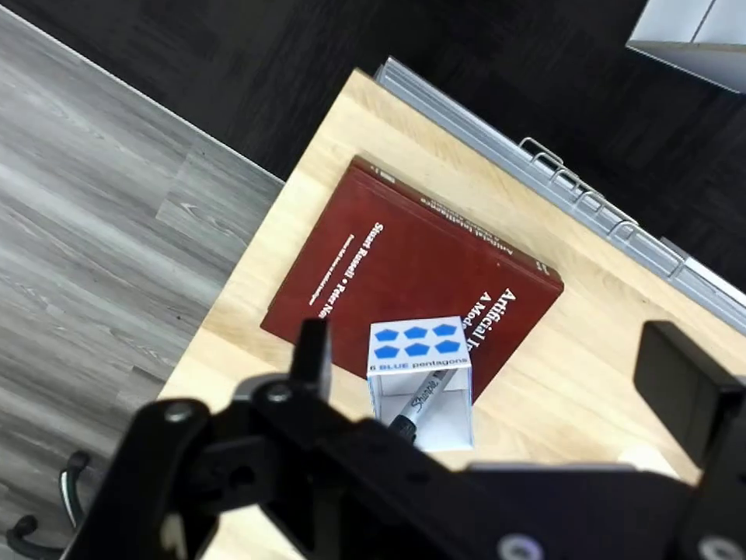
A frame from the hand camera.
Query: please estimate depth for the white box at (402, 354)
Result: about 52.0 centimeters
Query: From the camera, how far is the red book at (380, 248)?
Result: about 54.8 centimeters
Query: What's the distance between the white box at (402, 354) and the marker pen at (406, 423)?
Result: about 6.4 centimeters
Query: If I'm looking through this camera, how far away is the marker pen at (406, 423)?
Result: about 52.4 centimeters
